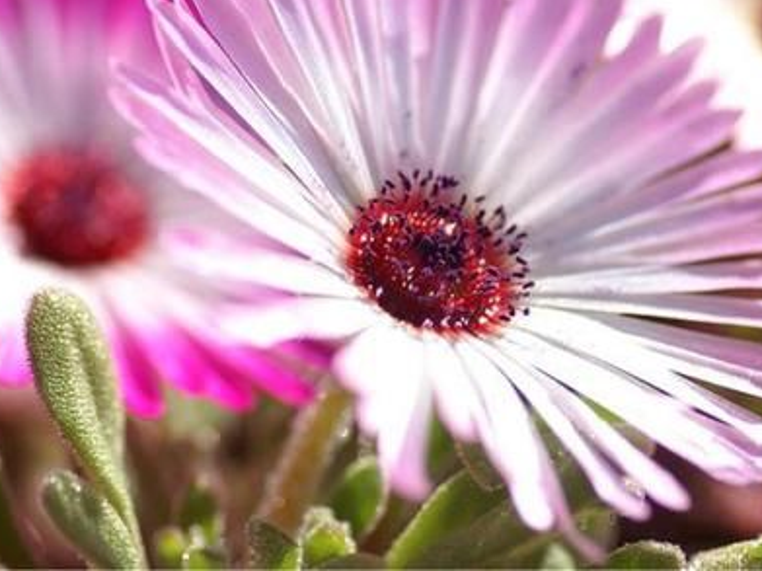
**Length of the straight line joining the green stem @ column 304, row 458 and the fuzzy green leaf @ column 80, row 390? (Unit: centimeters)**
1.9 cm.

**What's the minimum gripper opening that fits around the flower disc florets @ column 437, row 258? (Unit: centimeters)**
1.0 cm.

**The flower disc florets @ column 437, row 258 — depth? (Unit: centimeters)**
15.7 cm.

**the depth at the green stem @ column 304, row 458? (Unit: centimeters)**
15.5 cm.

